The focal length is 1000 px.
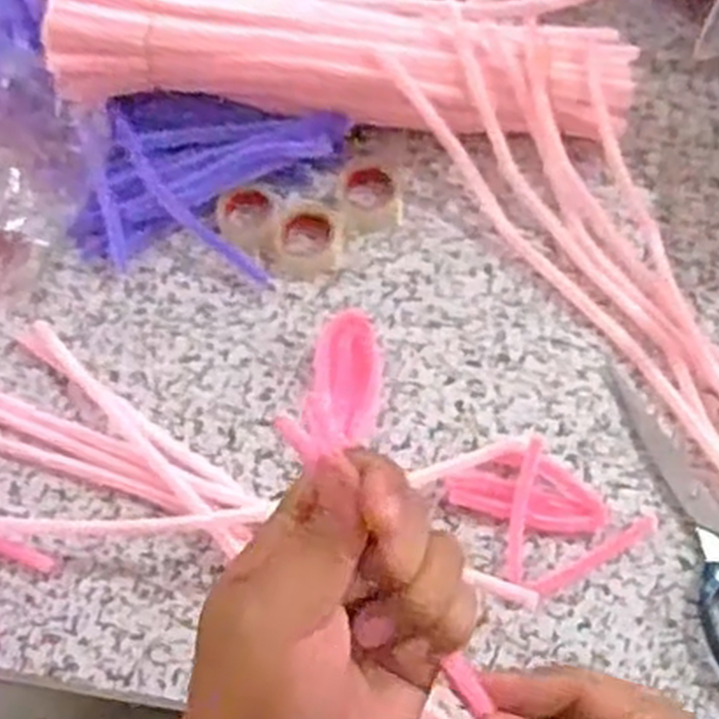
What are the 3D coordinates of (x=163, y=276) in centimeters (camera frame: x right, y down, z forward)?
(-10.2, -4.2, 54.2)

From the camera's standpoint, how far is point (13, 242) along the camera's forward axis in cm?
53.5

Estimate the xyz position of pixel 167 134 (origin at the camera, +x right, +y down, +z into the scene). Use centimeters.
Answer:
(-9.8, -11.3, 54.4)

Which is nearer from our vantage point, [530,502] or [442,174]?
[530,502]

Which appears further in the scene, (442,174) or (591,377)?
(442,174)

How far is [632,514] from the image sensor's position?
467 millimetres

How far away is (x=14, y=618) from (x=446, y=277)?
273mm

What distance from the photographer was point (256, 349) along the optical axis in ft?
1.710

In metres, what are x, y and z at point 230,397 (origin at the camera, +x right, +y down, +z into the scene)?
(-0.065, 0.020, 0.510)

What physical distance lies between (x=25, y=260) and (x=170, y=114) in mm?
106

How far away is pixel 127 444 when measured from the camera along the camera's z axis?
492 mm

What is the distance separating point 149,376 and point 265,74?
16.7 centimetres

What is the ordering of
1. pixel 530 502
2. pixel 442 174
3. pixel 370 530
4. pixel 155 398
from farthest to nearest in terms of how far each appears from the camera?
pixel 442 174, pixel 155 398, pixel 530 502, pixel 370 530

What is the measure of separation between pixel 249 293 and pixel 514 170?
152 millimetres

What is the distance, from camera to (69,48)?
530mm

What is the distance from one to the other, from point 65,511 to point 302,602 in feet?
0.732

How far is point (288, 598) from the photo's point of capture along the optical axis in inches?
11.71

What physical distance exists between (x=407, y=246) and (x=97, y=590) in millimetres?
238

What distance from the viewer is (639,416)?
49.2 centimetres

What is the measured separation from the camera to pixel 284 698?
295mm

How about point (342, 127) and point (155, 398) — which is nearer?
point (155, 398)

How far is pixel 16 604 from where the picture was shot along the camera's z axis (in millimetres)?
462

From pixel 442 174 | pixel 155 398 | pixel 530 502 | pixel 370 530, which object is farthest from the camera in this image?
pixel 442 174
